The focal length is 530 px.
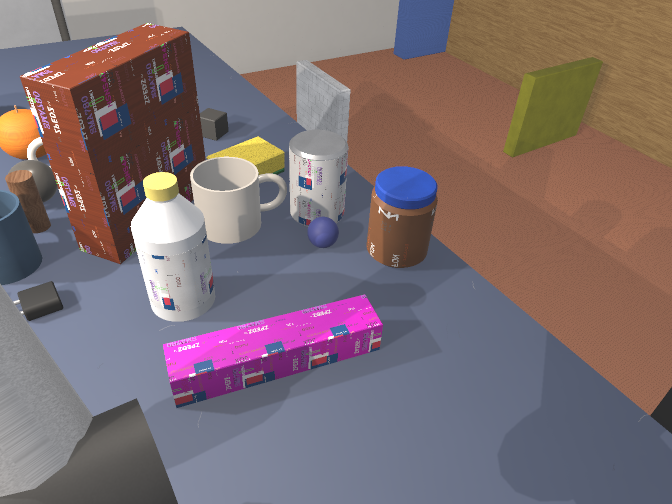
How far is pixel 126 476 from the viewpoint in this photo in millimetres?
176

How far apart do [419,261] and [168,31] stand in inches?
15.83

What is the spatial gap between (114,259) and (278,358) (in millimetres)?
262

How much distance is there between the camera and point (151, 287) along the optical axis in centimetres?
55.5

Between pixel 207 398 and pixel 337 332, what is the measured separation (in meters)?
0.136

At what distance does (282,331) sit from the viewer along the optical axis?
52.1 centimetres

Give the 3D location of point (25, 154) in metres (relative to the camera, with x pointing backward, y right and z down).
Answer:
(-0.780, -0.439, -0.138)

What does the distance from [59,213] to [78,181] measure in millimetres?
161

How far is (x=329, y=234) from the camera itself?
2.157 ft

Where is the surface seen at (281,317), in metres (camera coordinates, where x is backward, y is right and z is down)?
(-0.535, -0.054, 0.065)

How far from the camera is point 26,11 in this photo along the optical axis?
6.063 ft

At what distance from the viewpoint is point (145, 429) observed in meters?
0.186

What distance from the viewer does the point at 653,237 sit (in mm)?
2219

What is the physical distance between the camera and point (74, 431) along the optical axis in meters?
0.183

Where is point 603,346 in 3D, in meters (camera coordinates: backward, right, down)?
(-1.743, 0.894, 0.316)

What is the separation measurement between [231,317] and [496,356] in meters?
0.287

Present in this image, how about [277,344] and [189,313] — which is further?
[189,313]

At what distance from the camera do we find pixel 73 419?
185 millimetres

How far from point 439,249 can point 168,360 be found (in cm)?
36.4
